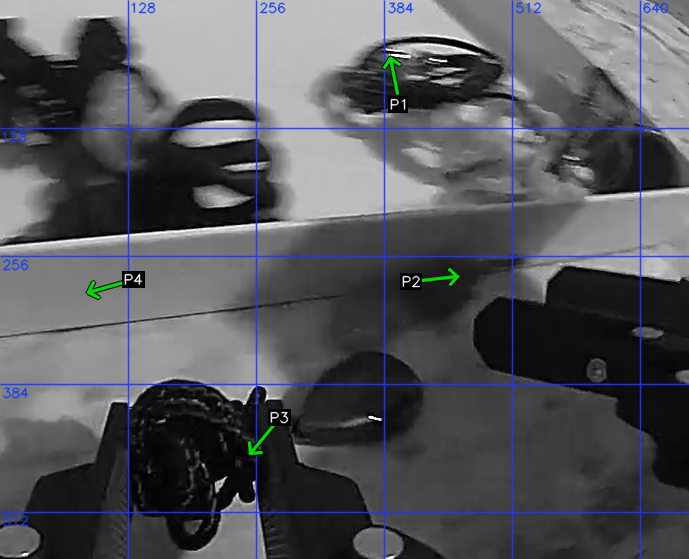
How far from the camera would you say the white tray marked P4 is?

147mm

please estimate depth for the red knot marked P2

191mm

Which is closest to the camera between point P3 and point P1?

Point P3

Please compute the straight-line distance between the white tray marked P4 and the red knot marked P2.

106mm

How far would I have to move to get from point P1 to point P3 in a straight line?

192mm

